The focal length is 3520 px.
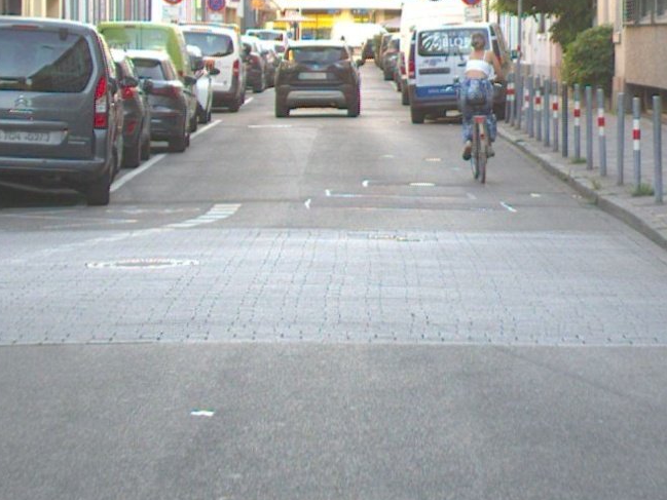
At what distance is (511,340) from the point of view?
1837 centimetres

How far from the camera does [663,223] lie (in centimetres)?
3019

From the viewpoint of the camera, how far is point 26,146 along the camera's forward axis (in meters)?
33.7

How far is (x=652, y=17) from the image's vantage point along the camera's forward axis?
69521 mm

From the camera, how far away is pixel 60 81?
33.8 m

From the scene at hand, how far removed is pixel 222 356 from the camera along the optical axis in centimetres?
1706

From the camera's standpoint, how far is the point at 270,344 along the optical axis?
1776cm
